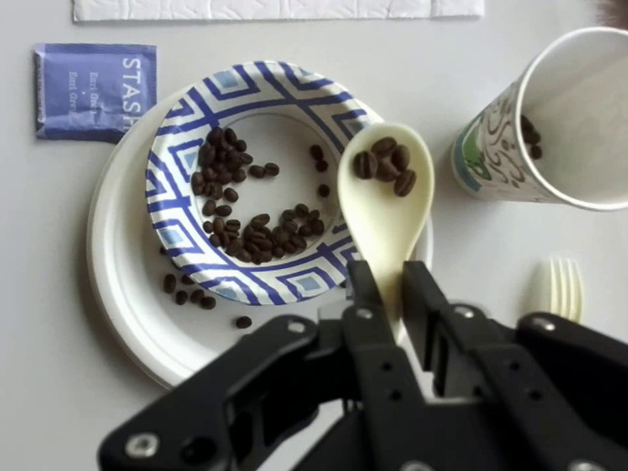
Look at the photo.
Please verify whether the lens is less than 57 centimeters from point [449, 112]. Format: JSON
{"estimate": true}

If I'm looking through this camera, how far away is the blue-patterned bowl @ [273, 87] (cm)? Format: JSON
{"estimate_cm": 30.3}

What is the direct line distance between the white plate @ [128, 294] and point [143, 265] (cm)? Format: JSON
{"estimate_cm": 2.1}

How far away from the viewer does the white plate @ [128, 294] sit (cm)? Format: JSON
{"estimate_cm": 31.0}

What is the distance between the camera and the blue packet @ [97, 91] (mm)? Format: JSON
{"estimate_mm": 311}

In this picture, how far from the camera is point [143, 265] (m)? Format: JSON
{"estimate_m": 0.319}

